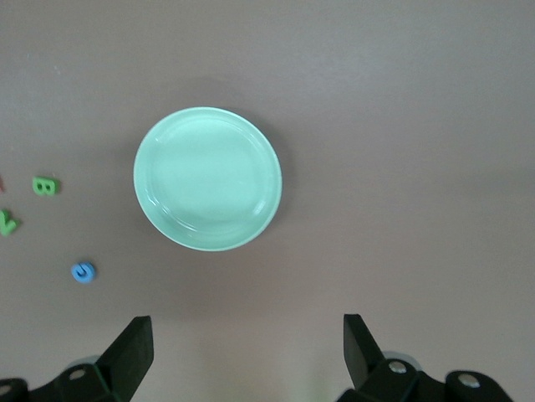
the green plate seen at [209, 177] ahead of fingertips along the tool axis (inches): 11.9
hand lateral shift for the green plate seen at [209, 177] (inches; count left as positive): 2.8
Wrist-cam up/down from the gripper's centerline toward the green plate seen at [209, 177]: up
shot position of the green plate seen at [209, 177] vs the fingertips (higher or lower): higher
